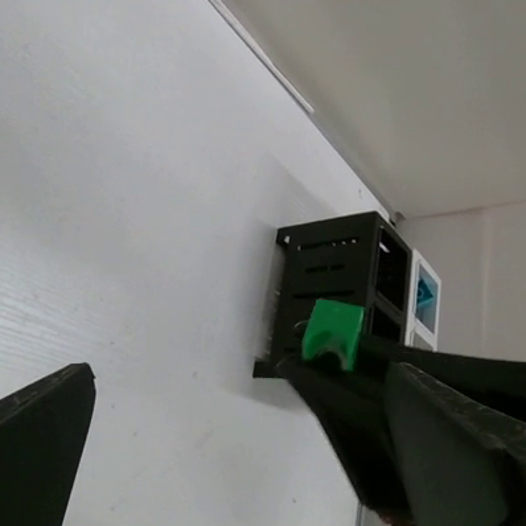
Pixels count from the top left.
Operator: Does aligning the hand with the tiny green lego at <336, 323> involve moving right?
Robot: Yep.
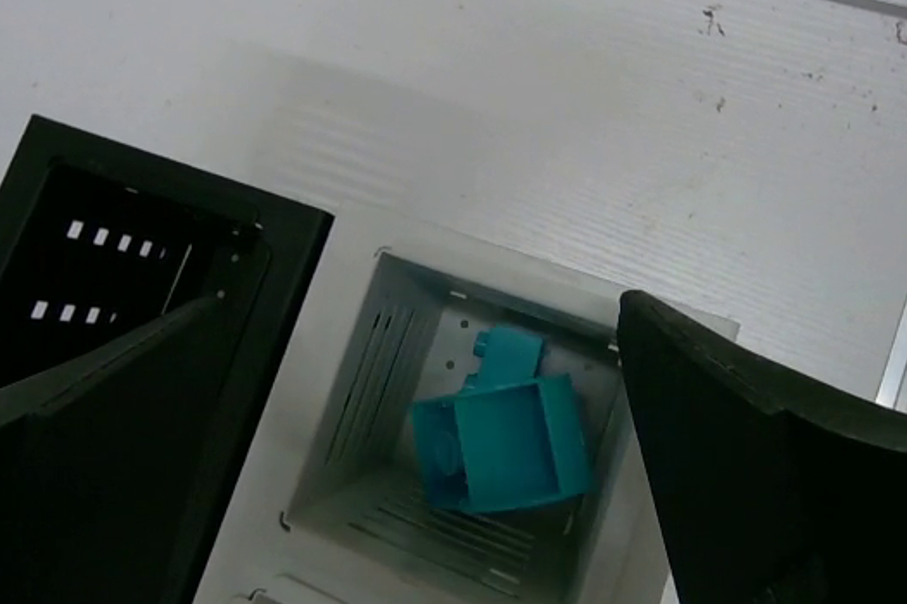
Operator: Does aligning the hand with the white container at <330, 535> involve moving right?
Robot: Nope.
